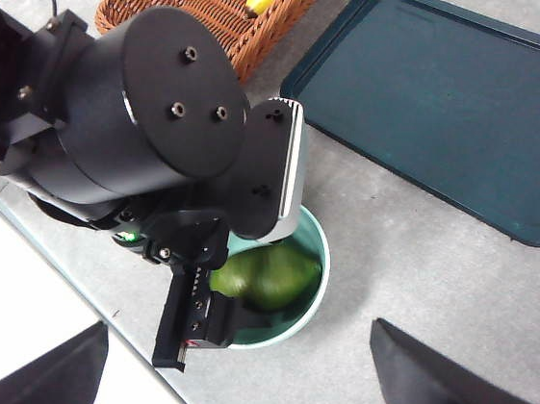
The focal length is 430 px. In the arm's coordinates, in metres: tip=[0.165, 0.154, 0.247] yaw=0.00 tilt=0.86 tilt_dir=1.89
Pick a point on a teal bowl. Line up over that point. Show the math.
Teal bowl: at (310, 238)
Where the gripper would land: (342, 394)
Gap right in the image: about -0.008 m
Gap up in the image: about 0.105 m
Image right, in the arm's axes = (cos(yaw), sin(yaw)) = (cos(0.00), sin(0.00)) = (1.000, 0.000)
Image up, in the arm's axes = (-sin(yaw), cos(yaw)) = (0.000, 1.000)
Move = gap right * image right + gap up * image up = -0.008 * (1.000, 0.000) + 0.105 * (0.000, 1.000) = (-0.008, 0.105) m
Target = tip + move = (0.165, 0.154) + (-0.008, 0.105) = (0.157, 0.259) m
Length of the move = sqrt((-0.008)^2 + 0.105^2) = 0.105 m
Already lined up (within 0.02 m)? 0.105 >= 0.02, so no
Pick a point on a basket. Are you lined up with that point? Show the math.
Basket: at (247, 38)
Where the gripper would land: (342, 394)
Gap right in the image: about -0.046 m
Gap up in the image: about 0.284 m
Image right, in the arm's axes = (cos(yaw), sin(yaw)) = (cos(0.00), sin(0.00)) = (1.000, 0.000)
Image up, in the arm's axes = (-sin(yaw), cos(yaw)) = (0.000, 1.000)
Move = gap right * image right + gap up * image up = -0.046 * (1.000, 0.000) + 0.284 * (0.000, 1.000) = (-0.046, 0.284) m
Target = tip + move = (0.165, 0.154) + (-0.046, 0.284) = (0.119, 0.438) m
Length of the move = sqrt((-0.046)^2 + 0.284^2) = 0.288 m
Lined up (within 0.02 m)? 0.288 >= 0.02, so no
